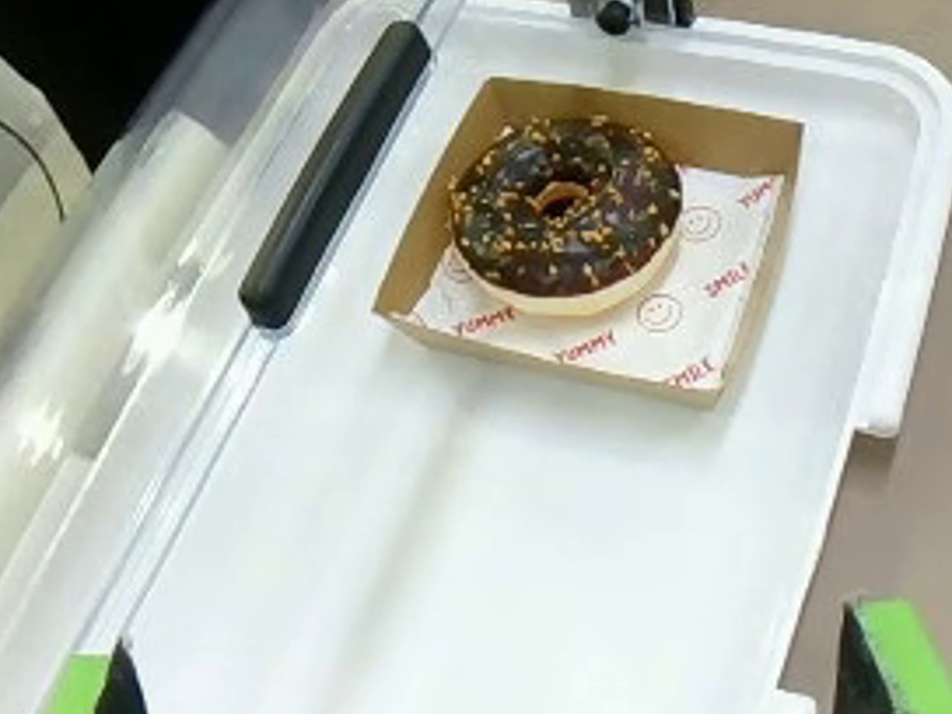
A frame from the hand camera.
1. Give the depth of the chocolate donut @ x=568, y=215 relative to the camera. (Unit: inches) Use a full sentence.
Seen from the camera, the chocolate donut @ x=568, y=215 lies at a depth of 19 inches.
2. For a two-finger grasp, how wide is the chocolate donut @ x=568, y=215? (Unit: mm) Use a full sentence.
For the chocolate donut @ x=568, y=215, the width is 90 millimeters.
